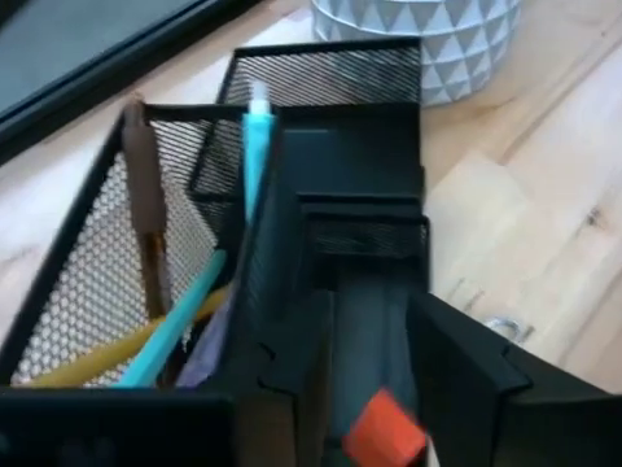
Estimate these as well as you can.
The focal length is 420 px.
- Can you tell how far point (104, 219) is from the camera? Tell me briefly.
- Close to 132 millimeters.
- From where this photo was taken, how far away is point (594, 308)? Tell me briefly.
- 181 millimeters or so.
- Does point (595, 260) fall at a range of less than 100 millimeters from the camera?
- No.
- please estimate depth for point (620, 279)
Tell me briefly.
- Somewhere near 186 millimeters.
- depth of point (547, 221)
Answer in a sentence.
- It's 208 millimeters away.
